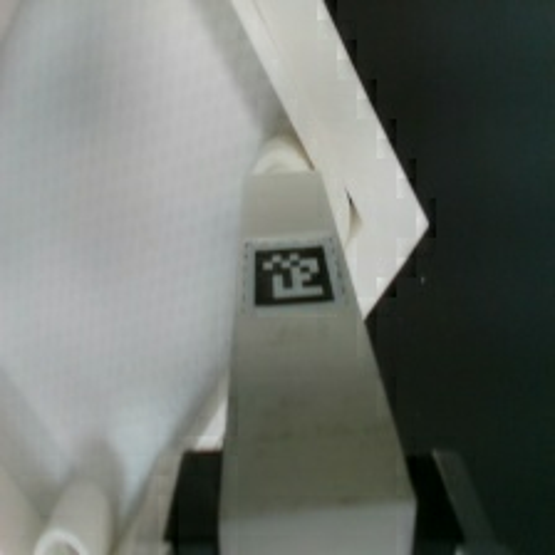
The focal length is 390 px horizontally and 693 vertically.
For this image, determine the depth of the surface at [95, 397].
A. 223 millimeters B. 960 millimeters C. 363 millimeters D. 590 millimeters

A.

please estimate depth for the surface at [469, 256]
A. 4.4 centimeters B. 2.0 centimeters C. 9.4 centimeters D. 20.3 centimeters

D.

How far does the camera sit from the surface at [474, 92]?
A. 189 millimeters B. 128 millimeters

A.

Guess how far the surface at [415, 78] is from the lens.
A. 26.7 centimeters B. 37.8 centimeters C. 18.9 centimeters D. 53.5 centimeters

C.

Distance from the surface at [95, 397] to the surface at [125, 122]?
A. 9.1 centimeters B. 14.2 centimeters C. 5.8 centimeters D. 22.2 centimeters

A.

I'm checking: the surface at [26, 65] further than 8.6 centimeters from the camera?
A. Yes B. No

A.

